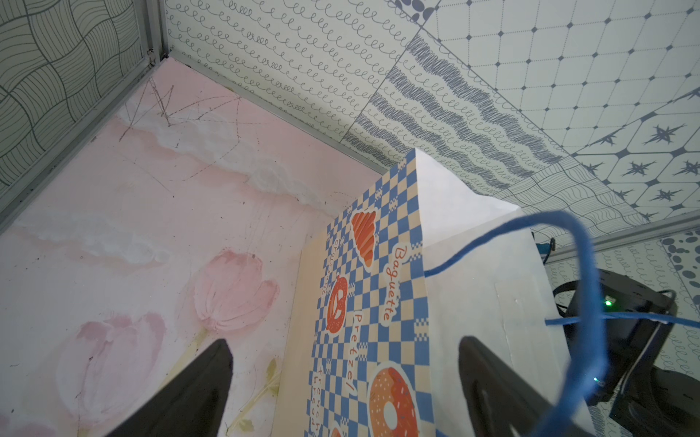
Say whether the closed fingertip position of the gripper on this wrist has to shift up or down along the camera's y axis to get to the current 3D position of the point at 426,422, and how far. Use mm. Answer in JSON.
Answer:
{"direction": "down", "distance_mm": 47}

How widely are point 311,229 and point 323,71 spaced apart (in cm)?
27.9

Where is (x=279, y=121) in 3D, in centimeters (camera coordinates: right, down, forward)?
(-13.6, -17.7, 50.9)

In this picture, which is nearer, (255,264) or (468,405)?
(468,405)

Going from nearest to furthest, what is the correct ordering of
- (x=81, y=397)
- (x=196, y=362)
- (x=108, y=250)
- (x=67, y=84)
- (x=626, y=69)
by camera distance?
(x=196, y=362)
(x=81, y=397)
(x=108, y=250)
(x=67, y=84)
(x=626, y=69)

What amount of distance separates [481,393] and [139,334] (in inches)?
14.21

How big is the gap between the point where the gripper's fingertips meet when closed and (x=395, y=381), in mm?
76

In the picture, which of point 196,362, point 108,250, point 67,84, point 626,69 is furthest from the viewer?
point 626,69

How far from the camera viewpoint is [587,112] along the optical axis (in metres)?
0.442

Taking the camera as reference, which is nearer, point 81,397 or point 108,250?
point 81,397

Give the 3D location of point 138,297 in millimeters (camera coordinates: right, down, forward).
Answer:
(-253, 97, 299)

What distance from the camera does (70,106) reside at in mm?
356

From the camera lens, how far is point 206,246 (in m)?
0.356

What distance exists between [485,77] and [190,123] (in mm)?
509

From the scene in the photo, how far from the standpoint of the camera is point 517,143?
51.5 cm

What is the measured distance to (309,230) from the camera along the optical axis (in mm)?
446

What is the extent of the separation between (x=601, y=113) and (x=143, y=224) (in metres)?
0.763

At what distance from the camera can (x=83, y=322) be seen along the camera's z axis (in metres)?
0.269

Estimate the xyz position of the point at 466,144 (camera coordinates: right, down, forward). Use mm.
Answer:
(265, -141, 538)

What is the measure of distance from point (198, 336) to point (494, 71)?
58.4cm

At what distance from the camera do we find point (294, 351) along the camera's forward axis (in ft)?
1.047

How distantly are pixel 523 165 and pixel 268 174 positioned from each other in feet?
1.836

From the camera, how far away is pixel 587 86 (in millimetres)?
408

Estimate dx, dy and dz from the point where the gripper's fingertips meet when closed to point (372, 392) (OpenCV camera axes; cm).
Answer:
(1.8, 6.2, 6.9)

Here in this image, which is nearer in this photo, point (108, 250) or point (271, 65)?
point (108, 250)

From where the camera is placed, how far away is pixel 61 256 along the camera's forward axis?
280 millimetres

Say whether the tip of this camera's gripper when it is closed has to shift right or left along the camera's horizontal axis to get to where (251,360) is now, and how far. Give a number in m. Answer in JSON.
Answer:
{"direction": "left", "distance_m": 0.126}
